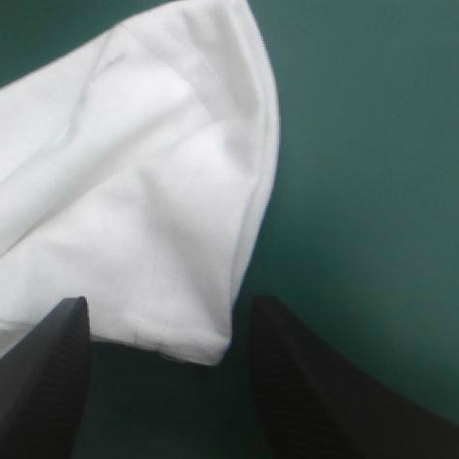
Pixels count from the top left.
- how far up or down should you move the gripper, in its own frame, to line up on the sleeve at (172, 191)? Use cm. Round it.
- Go 3 cm up.
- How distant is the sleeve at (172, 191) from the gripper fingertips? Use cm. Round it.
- About 4 cm straight-line.
